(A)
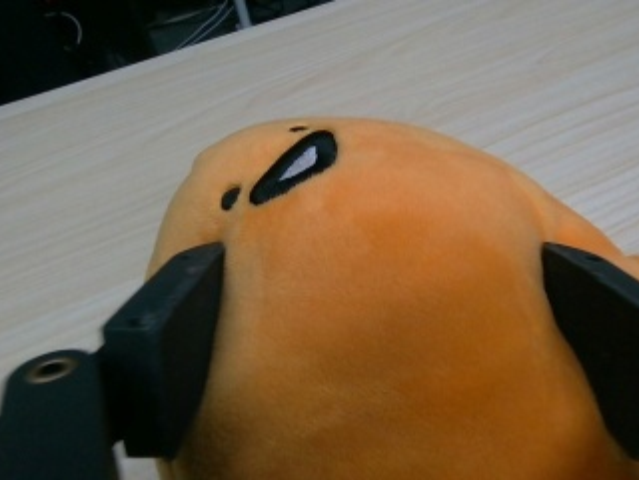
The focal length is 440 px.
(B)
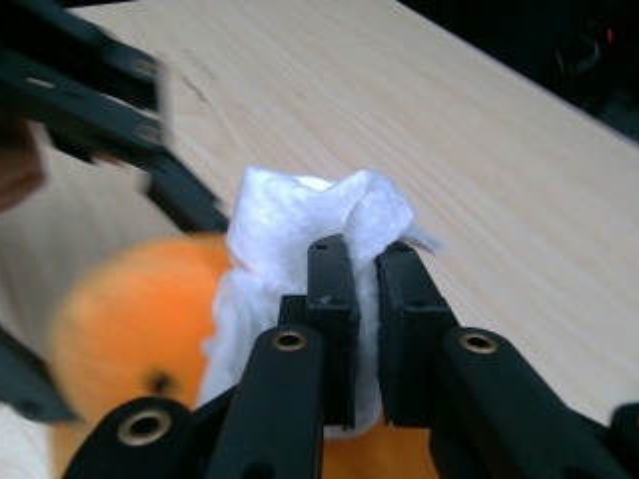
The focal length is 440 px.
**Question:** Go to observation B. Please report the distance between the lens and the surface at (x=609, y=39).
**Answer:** The camera is 61.8 inches from the surface at (x=609, y=39).

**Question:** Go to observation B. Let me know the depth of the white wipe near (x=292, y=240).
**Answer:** Roughly 3.9 inches from the viewpoint.

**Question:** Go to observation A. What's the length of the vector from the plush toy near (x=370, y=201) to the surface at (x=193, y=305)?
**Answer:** The distance is about 1.5 inches.

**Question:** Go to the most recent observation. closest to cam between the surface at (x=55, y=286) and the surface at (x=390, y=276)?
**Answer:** The closer one is the surface at (x=390, y=276).

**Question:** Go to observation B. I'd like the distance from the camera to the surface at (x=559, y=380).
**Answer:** I'd estimate 9.4 inches.

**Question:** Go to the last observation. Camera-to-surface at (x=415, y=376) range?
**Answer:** The surface at (x=415, y=376) sits about 3.0 inches away.

